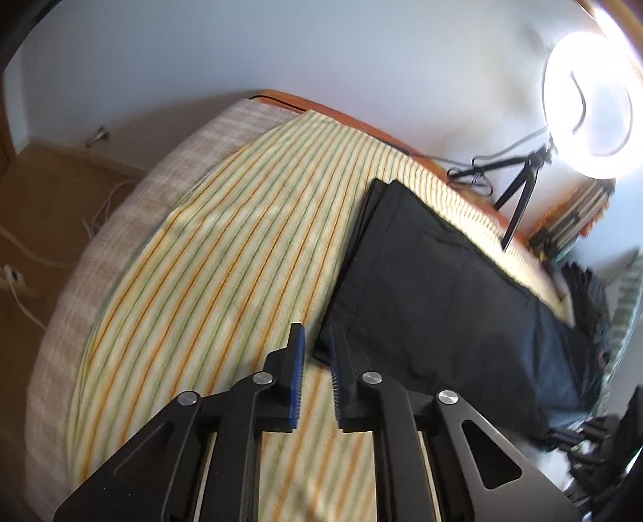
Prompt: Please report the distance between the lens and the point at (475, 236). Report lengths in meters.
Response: I'd say 0.27m.

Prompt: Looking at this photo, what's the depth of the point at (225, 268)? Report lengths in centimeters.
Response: It's about 14cm away.

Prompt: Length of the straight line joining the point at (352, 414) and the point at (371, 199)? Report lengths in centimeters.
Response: About 18cm.

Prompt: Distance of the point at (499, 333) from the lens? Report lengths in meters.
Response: Depth: 0.18m.

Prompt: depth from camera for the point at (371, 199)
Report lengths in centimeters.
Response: I'd say 21cm.

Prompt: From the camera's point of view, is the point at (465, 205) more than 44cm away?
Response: No.

